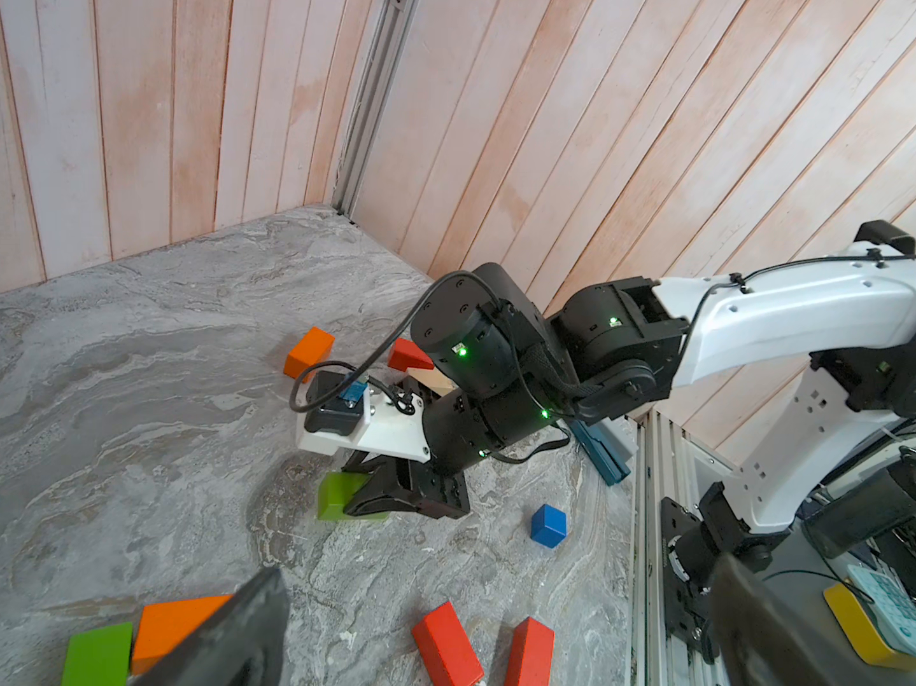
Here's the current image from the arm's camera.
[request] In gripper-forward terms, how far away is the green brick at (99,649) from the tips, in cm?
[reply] 8.5 cm
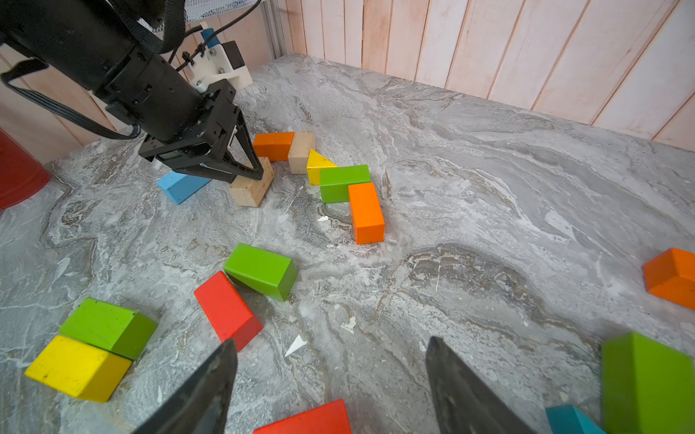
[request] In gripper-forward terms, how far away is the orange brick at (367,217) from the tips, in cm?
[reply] 15.8 cm
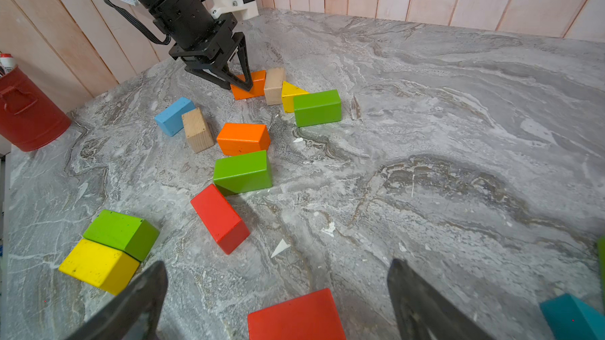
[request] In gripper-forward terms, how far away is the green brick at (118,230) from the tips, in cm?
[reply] 9.9 cm
